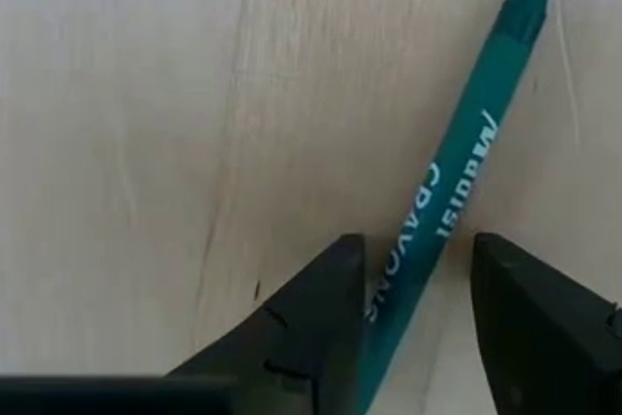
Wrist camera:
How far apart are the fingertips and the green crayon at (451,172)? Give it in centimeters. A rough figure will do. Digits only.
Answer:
2
